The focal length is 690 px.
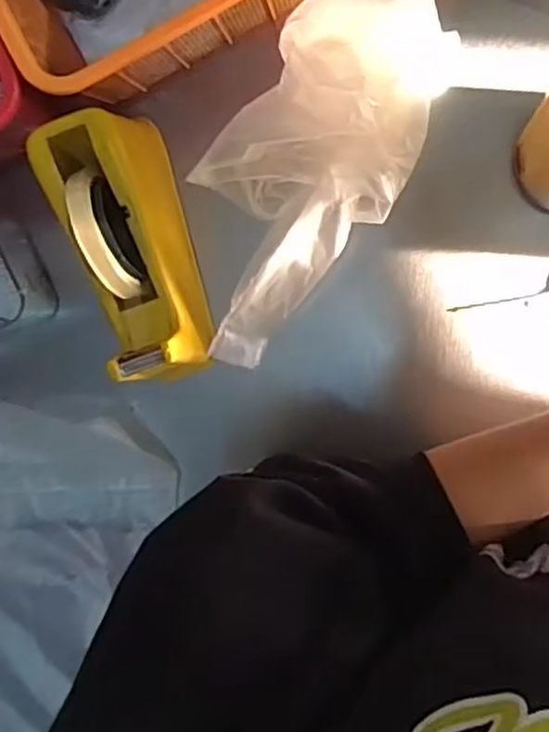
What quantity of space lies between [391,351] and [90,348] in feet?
0.88

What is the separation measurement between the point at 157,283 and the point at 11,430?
156 millimetres

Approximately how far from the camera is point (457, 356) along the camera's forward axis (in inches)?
20.31

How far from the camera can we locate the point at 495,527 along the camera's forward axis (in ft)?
1.23

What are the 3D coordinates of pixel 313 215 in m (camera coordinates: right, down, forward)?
(0.028, -0.106, 0.461)

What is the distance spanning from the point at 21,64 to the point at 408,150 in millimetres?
268

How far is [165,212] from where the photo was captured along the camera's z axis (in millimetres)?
504

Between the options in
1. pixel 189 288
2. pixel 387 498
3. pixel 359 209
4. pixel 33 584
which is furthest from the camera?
pixel 33 584

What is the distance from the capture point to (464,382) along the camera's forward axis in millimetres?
515

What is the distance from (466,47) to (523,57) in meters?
0.04

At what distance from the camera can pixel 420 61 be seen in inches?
19.46

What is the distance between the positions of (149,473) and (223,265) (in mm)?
170

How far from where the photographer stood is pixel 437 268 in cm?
51.0

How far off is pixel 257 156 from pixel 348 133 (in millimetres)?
59

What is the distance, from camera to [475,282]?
508 millimetres

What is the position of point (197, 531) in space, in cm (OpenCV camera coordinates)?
(-3.2, 6.8, 32.6)

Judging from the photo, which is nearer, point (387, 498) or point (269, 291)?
point (387, 498)

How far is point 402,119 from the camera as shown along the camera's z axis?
453 millimetres

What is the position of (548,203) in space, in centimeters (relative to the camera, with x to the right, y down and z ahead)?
(20.0, -12.0, 47.2)

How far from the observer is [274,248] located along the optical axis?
473mm

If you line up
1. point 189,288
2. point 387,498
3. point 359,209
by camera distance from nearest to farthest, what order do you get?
point 387,498
point 359,209
point 189,288

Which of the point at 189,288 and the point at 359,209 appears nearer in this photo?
the point at 359,209
